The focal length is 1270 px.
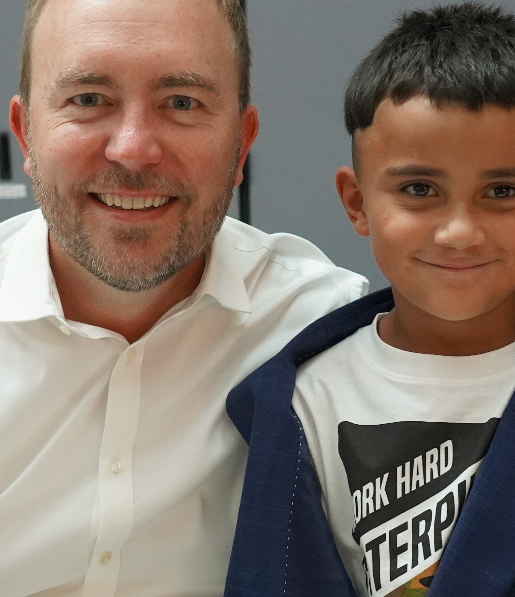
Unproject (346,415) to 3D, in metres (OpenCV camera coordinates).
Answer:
(0.08, 0.11, 1.15)

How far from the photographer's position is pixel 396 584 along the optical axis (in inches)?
43.0

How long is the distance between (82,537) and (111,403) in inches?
5.3

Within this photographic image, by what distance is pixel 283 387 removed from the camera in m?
1.16

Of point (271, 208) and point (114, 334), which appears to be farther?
point (271, 208)

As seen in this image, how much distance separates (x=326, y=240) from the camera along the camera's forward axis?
2.87 meters

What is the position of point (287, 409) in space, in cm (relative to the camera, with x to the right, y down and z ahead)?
(3, 10, 114)

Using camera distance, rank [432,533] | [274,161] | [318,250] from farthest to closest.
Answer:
[274,161], [318,250], [432,533]

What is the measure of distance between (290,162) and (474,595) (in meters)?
1.94

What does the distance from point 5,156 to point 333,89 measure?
802 millimetres

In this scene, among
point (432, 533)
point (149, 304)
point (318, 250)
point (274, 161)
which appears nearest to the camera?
point (432, 533)

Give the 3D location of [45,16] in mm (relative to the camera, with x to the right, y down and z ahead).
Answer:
(-214, -282, 1302)

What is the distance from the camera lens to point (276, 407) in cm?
114

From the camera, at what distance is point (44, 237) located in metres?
1.32

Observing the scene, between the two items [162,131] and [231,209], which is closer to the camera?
[162,131]

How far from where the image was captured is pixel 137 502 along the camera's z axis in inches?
48.1

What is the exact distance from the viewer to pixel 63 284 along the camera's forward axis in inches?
51.8

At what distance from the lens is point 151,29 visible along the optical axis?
4.05 ft

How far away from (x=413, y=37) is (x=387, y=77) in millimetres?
46

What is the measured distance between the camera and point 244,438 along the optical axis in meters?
1.21

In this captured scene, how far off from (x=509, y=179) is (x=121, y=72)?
0.38 meters

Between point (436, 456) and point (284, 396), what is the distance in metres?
0.15

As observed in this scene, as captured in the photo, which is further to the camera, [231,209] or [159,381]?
[231,209]
